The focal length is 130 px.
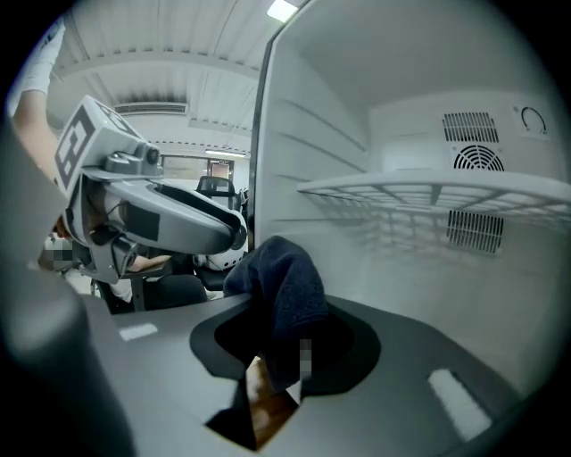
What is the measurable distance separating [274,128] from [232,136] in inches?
161.81

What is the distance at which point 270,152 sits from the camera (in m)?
0.109

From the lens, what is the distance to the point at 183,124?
227.6 centimetres

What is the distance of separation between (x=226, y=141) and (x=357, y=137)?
14.851 feet

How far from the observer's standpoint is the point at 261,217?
0.376 ft

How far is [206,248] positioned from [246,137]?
4161 millimetres

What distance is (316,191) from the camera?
13.3 centimetres

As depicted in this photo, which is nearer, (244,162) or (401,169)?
(401,169)

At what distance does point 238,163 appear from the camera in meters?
4.229

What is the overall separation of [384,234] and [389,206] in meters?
0.048

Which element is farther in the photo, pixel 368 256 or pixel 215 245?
pixel 368 256

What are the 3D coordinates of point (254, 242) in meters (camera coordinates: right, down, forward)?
(-0.030, 0.015, 0.121)

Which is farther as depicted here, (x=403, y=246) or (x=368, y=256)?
(x=368, y=256)

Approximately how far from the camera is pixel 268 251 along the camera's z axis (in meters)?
0.101

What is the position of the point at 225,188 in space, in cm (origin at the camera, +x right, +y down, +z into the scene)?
(-58.4, -35.1, 118.7)

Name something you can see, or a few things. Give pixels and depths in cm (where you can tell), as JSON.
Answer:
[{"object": "wire shelf", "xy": [428, 191]}, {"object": "cloth", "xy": [284, 294], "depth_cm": 8.5}]

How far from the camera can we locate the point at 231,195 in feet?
4.071

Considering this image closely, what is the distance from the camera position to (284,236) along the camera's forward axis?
0.127m
